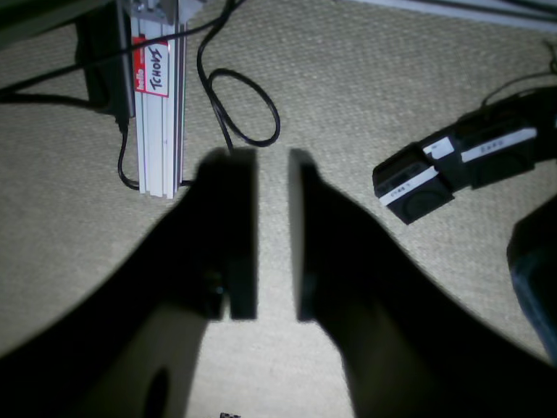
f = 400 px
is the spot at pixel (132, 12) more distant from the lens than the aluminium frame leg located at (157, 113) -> No
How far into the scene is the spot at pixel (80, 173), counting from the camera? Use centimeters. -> 76.4 centimeters
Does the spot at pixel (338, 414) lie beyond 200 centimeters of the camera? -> No
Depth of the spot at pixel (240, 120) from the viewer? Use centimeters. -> 66.2 centimeters
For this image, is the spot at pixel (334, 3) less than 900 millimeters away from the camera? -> Yes
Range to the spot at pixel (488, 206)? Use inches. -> 27.9 inches
